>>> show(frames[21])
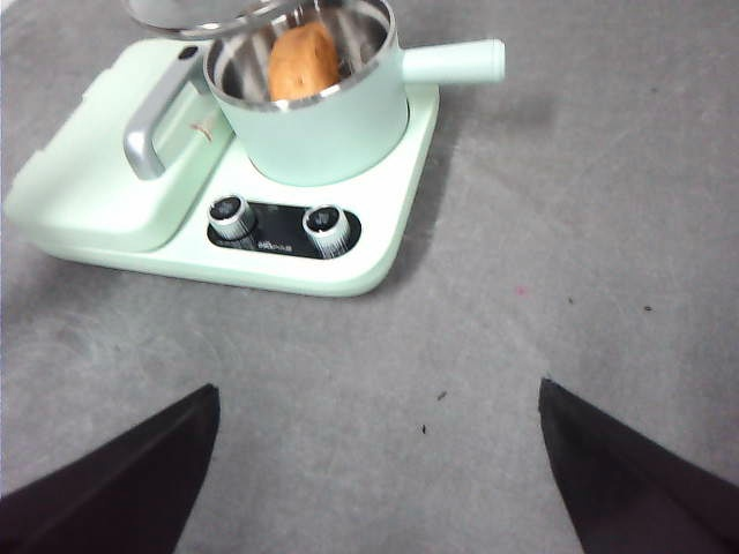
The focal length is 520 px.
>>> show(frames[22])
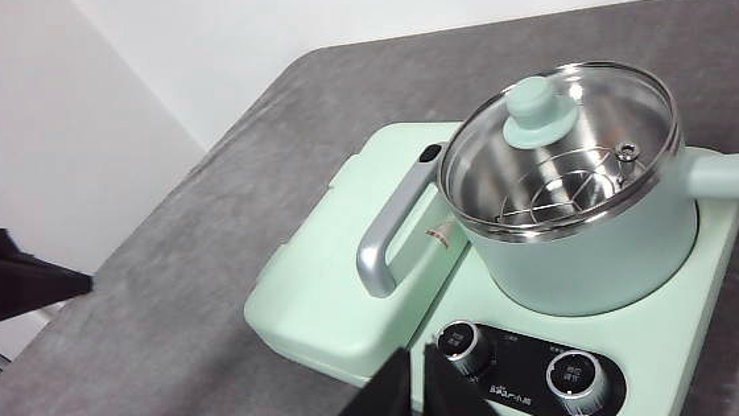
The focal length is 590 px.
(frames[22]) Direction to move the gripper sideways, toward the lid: right.
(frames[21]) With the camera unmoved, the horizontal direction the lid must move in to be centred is right.
